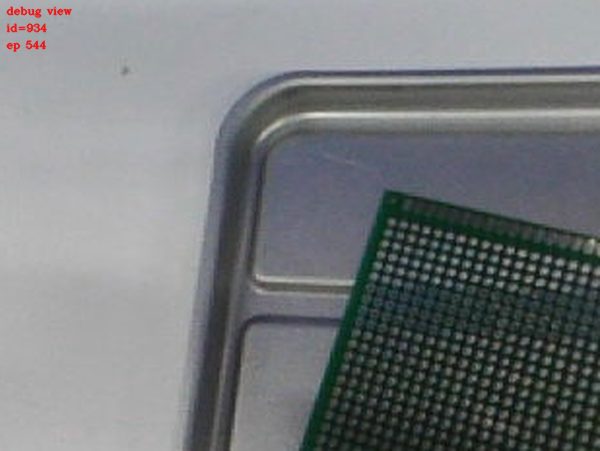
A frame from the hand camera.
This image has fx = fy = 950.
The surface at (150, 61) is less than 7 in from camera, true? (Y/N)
N
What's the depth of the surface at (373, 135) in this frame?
Maybe 8.7 in.
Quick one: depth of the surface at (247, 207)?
Estimated at 8.6 in.
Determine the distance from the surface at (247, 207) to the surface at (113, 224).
About 1.3 in.
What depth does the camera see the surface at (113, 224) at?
I'd say 9.0 in.
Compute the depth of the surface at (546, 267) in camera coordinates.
I'd say 7.9 in.
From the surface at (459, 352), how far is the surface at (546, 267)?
Around 1.0 in.
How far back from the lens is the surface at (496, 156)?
Roughly 8.4 in from the viewpoint.
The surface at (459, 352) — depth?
Approximately 7.7 in.
